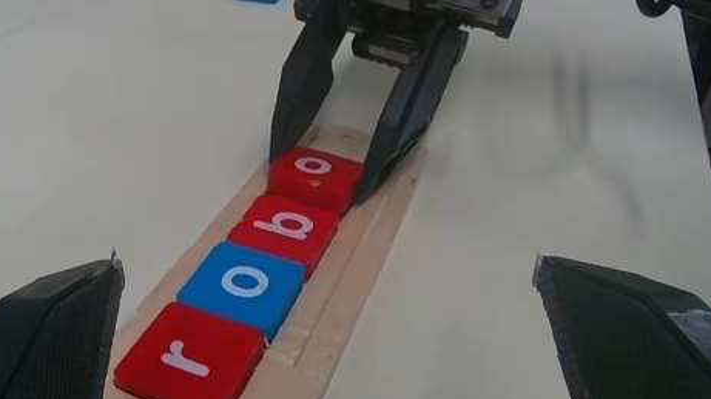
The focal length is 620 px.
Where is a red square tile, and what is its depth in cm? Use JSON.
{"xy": [192, 364], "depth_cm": 16.0}
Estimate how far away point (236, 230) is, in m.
0.208
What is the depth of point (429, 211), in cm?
23.8
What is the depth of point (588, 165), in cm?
27.2
